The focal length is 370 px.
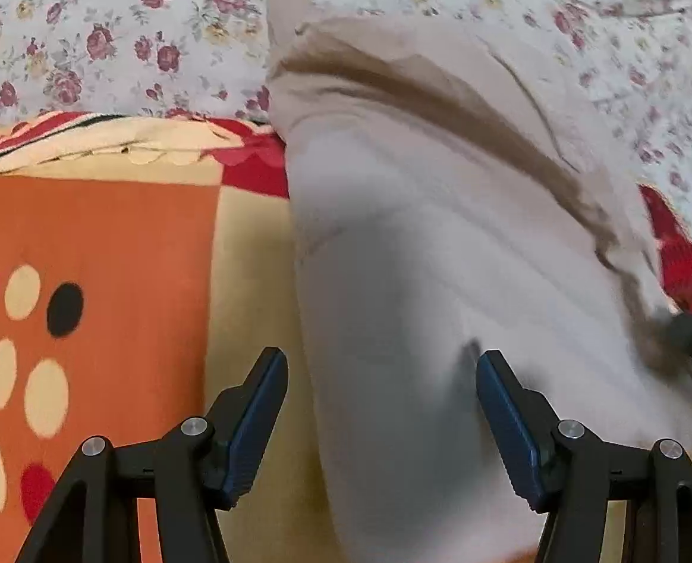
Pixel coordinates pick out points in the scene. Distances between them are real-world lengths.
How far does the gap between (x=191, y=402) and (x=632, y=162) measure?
0.534 meters

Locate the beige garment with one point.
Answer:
(445,308)

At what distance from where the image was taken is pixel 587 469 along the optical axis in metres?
0.057

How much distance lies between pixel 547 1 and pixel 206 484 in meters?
0.445

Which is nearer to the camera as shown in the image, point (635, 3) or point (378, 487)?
point (378, 487)

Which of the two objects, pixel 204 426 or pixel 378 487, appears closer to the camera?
pixel 204 426

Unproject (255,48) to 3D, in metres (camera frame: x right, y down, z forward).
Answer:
(-0.072, -0.173, 0.230)

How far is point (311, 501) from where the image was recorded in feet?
0.438

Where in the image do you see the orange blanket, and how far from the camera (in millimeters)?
(88,249), 183 millimeters

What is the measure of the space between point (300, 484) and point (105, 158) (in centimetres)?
26.3

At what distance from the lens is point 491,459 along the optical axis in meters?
0.107

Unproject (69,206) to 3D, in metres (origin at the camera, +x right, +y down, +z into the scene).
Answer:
(-0.195, -0.049, 0.199)

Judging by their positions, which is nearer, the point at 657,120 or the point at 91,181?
the point at 91,181

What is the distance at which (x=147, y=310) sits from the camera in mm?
172

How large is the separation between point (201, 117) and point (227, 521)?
0.273 m

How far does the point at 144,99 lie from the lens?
234mm

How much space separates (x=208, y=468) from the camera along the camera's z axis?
0.226 ft

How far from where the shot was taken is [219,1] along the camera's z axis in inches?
8.06

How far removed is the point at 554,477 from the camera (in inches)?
2.44
